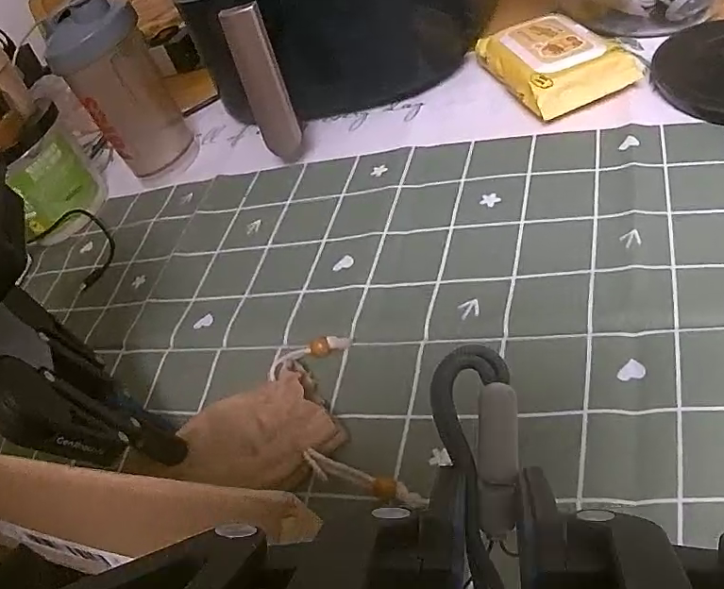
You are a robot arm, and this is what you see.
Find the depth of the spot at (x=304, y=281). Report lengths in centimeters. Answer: 49.4
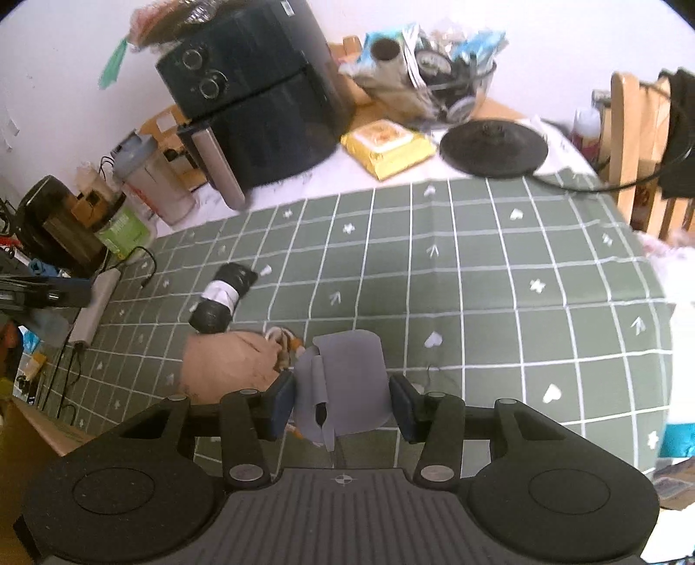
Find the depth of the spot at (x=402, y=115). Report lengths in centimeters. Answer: 43.4
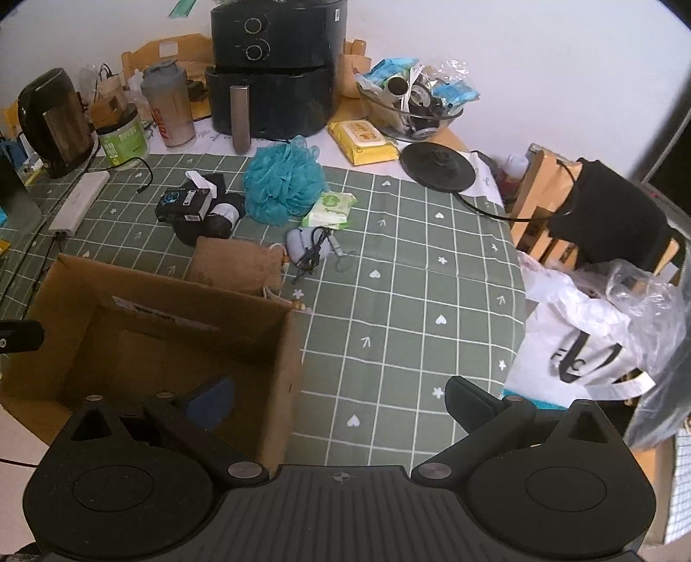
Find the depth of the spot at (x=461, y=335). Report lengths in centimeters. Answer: 41.2
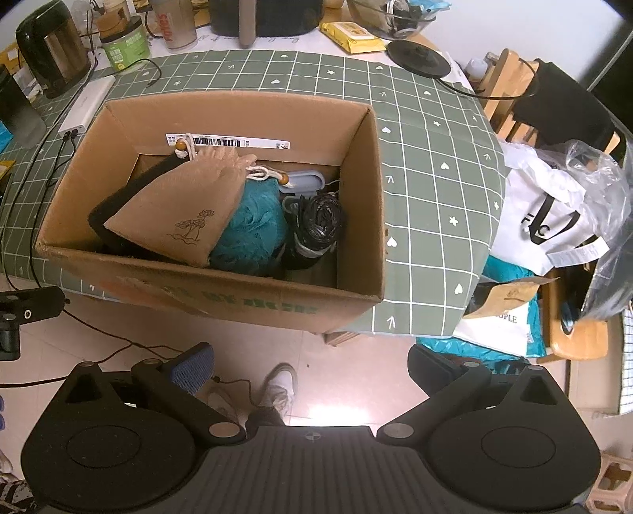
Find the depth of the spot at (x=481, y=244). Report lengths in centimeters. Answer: 38.1
